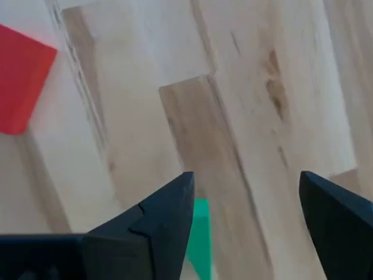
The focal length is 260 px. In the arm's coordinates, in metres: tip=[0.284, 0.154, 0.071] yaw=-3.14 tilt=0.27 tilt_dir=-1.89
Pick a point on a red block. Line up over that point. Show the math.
Red block: pixel (8, 77)
Where the gripper would land: (230, 151)
Gap right in the image ≈ -0.135 m
Gap up in the image ≈ 0.049 m
Image right, in the arm's axes = (cos(yaw), sin(yaw)) = (cos(-3.14), sin(-3.14)) = (-1.000, -0.002)
Image up, in the arm's axes = (-sin(yaw), cos(yaw)) = (0.002, -1.000)
Move = gap right · image right + gap up · image up = -0.135 · (-1.000, -0.002) + 0.049 · (0.002, -1.000) = (0.135, -0.049) m
Target = tip + move = (0.284, 0.154) + (0.135, -0.049) = (0.419, 0.105) m
Length of the move = √(0.135² + (-0.049)²) = 0.144 m
Lined up before the move (within 0.02 m)? 0.144 ≥ 0.02, so no
